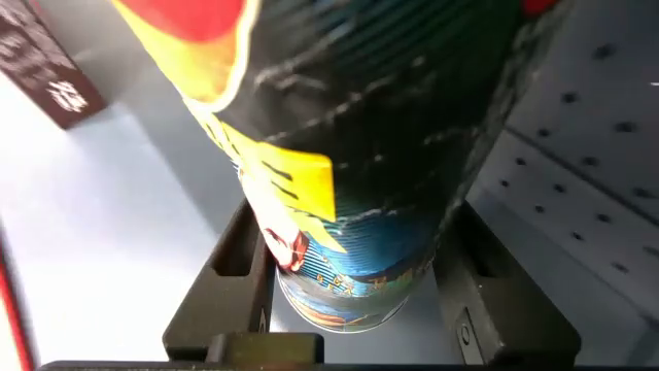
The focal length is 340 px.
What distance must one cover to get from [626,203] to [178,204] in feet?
0.920

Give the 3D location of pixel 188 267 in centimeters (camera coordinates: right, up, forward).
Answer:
(-9.6, -5.9, 23.8)

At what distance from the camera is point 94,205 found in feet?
0.885

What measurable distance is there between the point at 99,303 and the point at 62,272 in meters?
0.041

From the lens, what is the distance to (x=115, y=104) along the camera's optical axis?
33.3cm

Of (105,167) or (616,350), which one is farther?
(105,167)

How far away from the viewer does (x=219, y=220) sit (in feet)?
0.846

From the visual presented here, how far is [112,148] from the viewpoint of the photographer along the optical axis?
302 millimetres

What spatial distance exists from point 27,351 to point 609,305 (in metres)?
0.357

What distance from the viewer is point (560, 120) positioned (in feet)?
0.541

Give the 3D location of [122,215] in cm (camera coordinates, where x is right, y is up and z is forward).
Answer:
(-15.8, -2.5, 26.3)

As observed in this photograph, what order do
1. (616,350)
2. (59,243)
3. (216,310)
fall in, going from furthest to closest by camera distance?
1. (59,243)
2. (616,350)
3. (216,310)

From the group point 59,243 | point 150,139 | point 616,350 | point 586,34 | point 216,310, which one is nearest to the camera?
point 216,310

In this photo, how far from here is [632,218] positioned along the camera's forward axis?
165 millimetres

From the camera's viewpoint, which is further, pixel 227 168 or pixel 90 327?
pixel 227 168

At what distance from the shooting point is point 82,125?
0.319m

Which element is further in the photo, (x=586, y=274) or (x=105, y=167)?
(x=105, y=167)

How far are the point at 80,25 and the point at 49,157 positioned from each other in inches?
8.22

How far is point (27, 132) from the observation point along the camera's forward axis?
0.316 metres

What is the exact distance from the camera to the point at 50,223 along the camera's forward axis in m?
0.262

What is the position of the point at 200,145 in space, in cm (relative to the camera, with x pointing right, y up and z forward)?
(-11.1, 3.3, 30.0)

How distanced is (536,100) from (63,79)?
1.090 ft

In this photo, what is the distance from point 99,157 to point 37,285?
113mm
